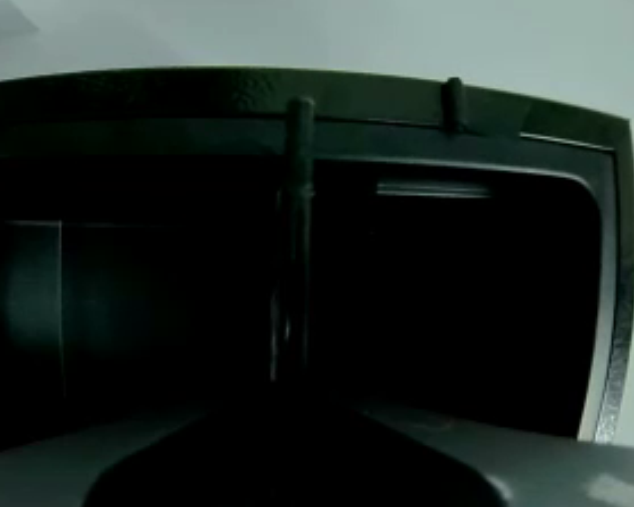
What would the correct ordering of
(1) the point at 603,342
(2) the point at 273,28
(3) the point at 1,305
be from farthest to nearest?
(2) the point at 273,28 → (3) the point at 1,305 → (1) the point at 603,342

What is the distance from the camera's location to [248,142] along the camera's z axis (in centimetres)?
11.3

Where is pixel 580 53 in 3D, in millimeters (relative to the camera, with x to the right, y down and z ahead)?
(562, -405, 557)

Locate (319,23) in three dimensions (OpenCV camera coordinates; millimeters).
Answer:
(8, -382, 501)

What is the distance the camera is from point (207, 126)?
0.364ft

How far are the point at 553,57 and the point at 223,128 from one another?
0.751 meters

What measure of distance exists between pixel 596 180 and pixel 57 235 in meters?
0.523

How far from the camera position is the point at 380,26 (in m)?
0.511

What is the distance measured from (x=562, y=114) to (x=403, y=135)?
0.078m

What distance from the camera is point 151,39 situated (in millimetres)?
475

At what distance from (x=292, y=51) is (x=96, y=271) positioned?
443mm

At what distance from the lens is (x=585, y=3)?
541 millimetres

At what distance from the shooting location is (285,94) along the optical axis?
0.112 metres

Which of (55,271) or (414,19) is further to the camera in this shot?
(414,19)

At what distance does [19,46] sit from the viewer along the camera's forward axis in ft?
1.462

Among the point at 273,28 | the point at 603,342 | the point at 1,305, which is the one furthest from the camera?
the point at 273,28

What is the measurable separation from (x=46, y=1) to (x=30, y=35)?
0.074 m

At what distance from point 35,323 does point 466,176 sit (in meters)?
0.524

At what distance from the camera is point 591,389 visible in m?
0.135

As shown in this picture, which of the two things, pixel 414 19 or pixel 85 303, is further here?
pixel 414 19

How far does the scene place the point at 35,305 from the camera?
0.380m

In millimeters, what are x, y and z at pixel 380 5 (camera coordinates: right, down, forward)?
(117, -429, 508)
